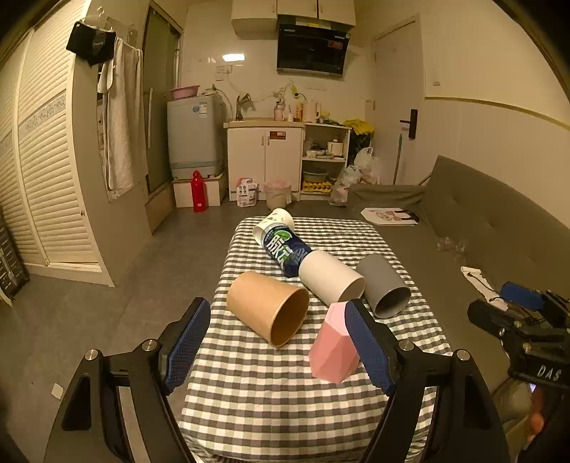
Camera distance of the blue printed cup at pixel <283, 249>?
39.1 centimeters.
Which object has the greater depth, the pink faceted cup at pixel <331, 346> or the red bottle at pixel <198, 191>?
The red bottle.
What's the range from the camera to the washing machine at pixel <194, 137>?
169.5 centimeters.
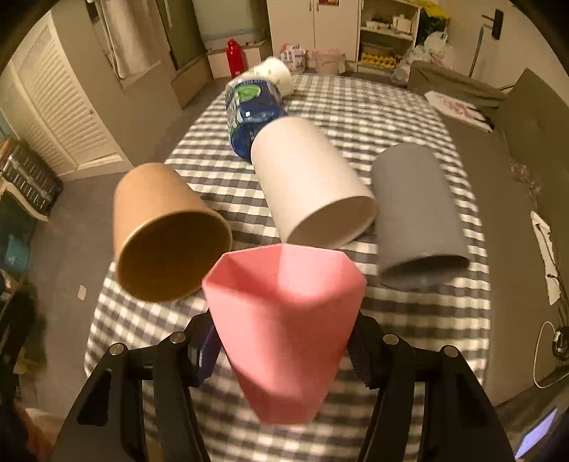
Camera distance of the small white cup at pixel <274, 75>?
23.9 centimeters.
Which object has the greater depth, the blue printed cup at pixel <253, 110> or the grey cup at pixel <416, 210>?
The blue printed cup.
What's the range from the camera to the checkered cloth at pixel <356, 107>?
27.3 centimeters.
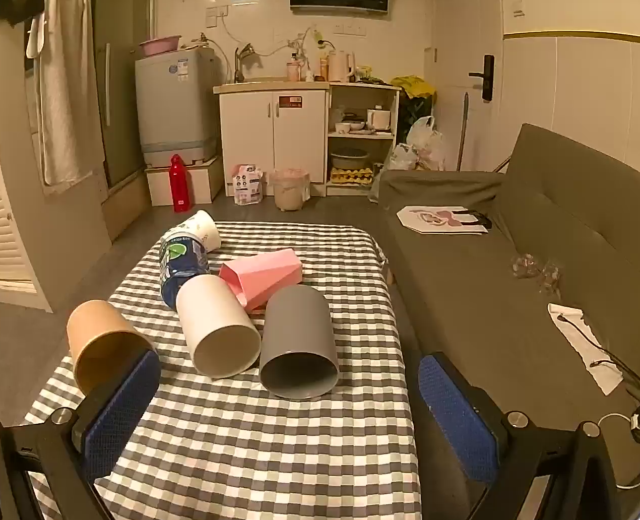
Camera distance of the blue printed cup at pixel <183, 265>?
34.5 centimeters.
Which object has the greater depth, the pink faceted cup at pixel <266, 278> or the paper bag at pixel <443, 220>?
The paper bag.
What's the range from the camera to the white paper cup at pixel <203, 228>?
45.2 centimeters.
